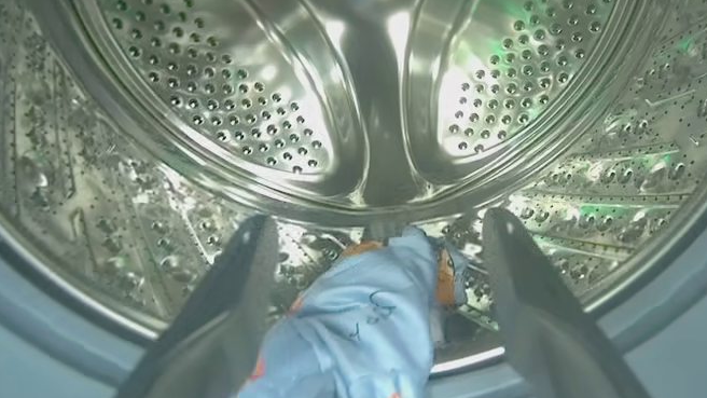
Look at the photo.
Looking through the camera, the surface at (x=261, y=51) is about 46 cm away.
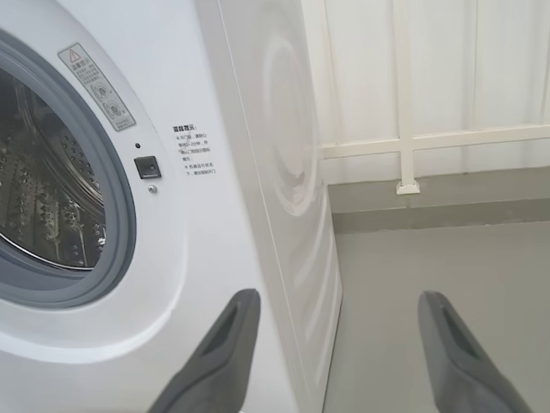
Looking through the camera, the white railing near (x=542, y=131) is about 115 cm away.
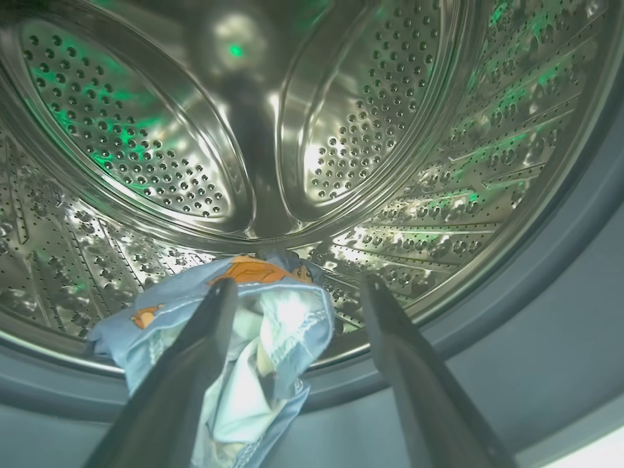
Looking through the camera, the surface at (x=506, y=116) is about 31 cm away.
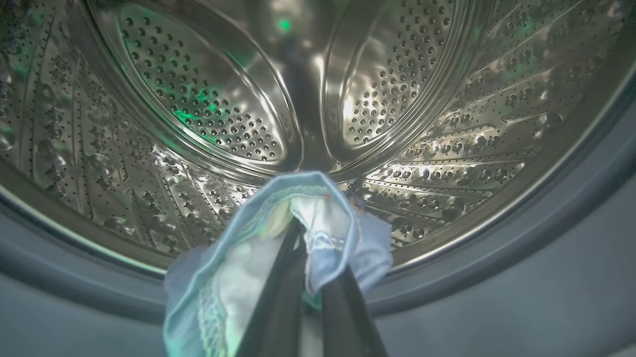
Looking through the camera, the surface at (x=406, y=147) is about 40 cm away.
